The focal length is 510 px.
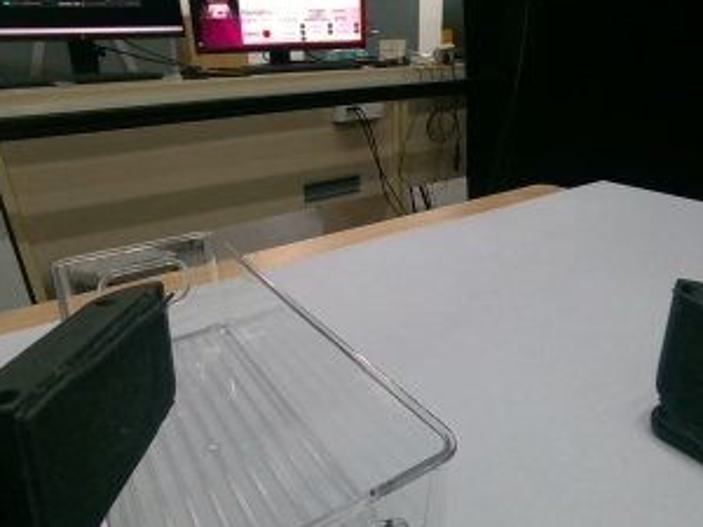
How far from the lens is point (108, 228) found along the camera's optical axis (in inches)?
55.33

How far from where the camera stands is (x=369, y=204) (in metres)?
1.98

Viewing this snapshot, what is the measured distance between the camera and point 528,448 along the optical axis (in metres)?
0.25

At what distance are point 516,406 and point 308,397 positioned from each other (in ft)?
0.38

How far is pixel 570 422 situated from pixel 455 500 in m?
0.08

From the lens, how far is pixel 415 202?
198.3 cm

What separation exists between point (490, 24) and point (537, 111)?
294 mm

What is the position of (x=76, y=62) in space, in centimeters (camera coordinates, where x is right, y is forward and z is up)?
(-89.2, 165.7, 65.4)

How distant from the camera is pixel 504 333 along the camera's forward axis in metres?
0.35

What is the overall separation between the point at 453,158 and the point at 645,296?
5.429 ft

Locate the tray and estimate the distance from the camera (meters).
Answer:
(270, 420), 0.274 meters

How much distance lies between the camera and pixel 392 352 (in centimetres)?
33.8

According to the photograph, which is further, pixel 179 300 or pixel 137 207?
pixel 137 207

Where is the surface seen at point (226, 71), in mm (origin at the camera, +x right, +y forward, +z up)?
(-403, 1647, 620)

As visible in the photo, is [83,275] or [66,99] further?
[66,99]

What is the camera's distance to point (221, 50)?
177.3cm

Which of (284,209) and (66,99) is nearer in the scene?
(66,99)

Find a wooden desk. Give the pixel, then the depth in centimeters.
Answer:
(214, 139), 147.6 centimeters

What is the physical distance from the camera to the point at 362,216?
2.07 m
